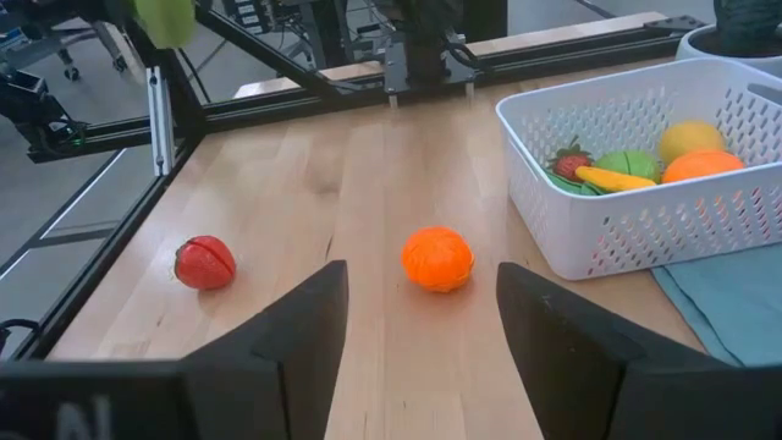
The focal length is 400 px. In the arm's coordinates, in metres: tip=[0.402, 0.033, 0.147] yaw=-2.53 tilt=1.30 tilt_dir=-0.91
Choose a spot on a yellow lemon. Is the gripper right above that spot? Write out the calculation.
Yellow lemon: at (690, 136)
Where the gripper would land: below the image
Gap right in the image ≈ 0.223 m
Gap up in the image ≈ 0.224 m
Image right, in the arm's axes = (cos(yaw), sin(yaw)) = (cos(-2.53), sin(-2.53)) = (-0.819, -0.574)
Image up, in the arm's axes = (-sin(yaw), cos(yaw)) = (0.574, -0.819)
Move = gap right · image right + gap up · image up = 0.223 · (-0.819, -0.574) + 0.224 · (0.574, -0.819) = (-0.054, -0.311) m
Goal = tip + move = (0.402, 0.033) + (-0.054, -0.311) = (0.348, -0.278) m
Length of the move = √((-0.054)² + (-0.311)²) = 0.316 m
Lined up (within 0.02 m)? 0.316 ≥ 0.02, so no
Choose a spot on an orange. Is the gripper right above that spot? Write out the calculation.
Orange: at (706, 163)
Where the gripper would land: below the image
Gap right in the image ≈ 0.204 m
Gap up in the image ≈ 0.174 m
Image right, in the arm's axes = (cos(yaw), sin(yaw)) = (cos(-2.53), sin(-2.53)) = (-0.819, -0.574)
Image up, in the arm's axes = (-sin(yaw), cos(yaw)) = (0.574, -0.819)
Move = gap right · image right + gap up · image up = 0.204 · (-0.819, -0.574) + 0.174 · (0.574, -0.819) = (-0.067, -0.260) m
Goal = tip + move = (0.402, 0.033) + (-0.067, -0.260) = (0.335, -0.227) m
Length of the move = √((-0.067)² + (-0.260)²) = 0.268 m
Lined up (within 0.02 m)? 0.268 ≥ 0.02, so no
